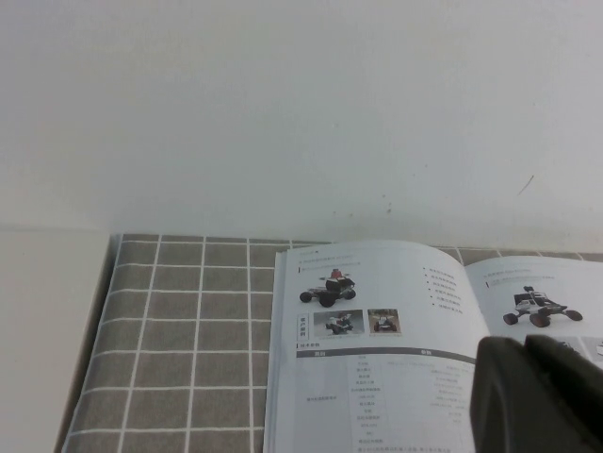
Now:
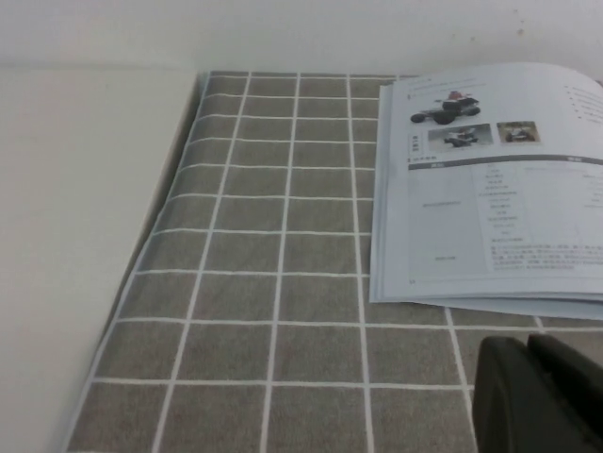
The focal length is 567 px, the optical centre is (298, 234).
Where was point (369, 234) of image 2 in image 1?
[262, 428]
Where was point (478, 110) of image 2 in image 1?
[354, 294]
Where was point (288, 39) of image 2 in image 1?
[195, 212]
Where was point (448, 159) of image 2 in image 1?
[329, 347]
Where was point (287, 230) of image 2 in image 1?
[191, 427]
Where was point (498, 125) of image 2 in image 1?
[369, 311]
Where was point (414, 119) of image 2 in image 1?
[302, 298]
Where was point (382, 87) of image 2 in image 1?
[277, 254]
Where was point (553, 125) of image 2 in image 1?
[411, 315]
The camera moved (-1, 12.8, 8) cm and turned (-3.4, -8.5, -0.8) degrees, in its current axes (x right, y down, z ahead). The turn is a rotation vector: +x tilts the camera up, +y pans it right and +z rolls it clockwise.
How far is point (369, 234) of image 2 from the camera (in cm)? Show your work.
Same point in image 1: (262, 428)
Lens distortion: small
With the camera's turn undone = (262, 428) rotated by (3.4, 8.5, 0.8) degrees = (344, 391)
Disparity in y = 391 − 234 = 157 px
Pixels from centre = 391 − 234 = 157 px
Depth = (focal length × move down − pixels from centre × move ahead) ÷ disparity = (567 × 12.8 − 157 × 8) ÷ 157 = (7257.6 − 1256) ÷ 157 = 6001.6 ÷ 157 = 38.2 cm
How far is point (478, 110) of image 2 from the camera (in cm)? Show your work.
Same point in image 1: (354, 294)
Lens distortion: small
With the camera's turn undone = (354, 294) rotated by (3.4, 8.5, 0.8) degrees = (440, 263)
Disparity in y = 263 − 110 = 153 px
Pixels from centre = 263 − 234 = 29 px
Depth = (focal length × move down − pixels from centre × move ahead) ÷ disparity = (567 × 12.8 − 29 × 8) ÷ 153 = (7257.6 − 232) ÷ 153 = 7025.6 ÷ 153 = 45.9 cm
